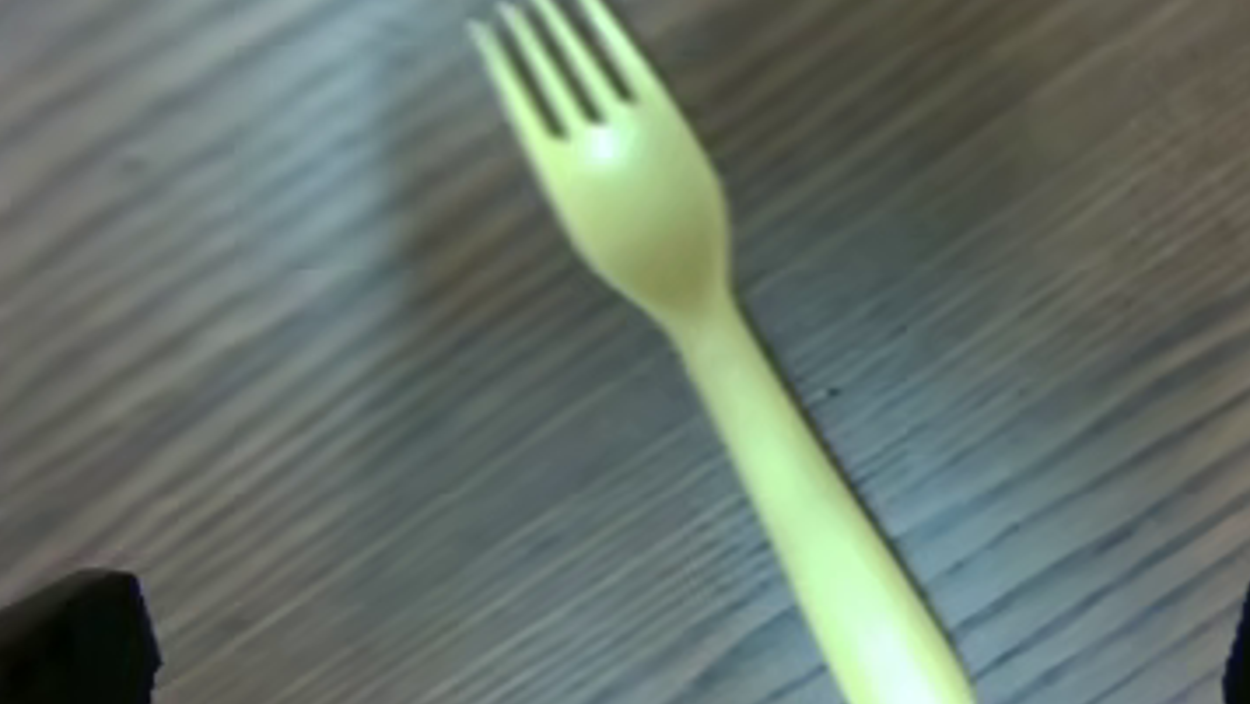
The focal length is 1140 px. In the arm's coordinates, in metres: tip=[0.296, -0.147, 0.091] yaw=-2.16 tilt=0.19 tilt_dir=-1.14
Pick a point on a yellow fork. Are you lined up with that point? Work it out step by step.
Yellow fork: at (625, 173)
Where the gripper would land: (616, 285)
Error right in the picture ≈ 0.002 m
Error up in the picture ≈ 0.018 m
Picture right, in the arm's axes = (cos(yaw), sin(yaw)) = (cos(-2.16), sin(-2.16)) = (-0.556, -0.831)
Picture up, in the arm's axes = (-sin(yaw), cos(yaw)) = (0.831, -0.556)
Move = error right × picture right + error up × picture up = 0.002 × (-0.556, -0.831) + 0.018 × (0.831, -0.556) = (0.014, -0.012) m
New position = tip + move = (0.296, -0.147) + (0.014, -0.012) = (0.310, -0.159) m
Length of the move = √(0.014² + (-0.012)²) = 0.018 m
Lined up (within 0.02 m)? 0.018 < 0.02, so yes
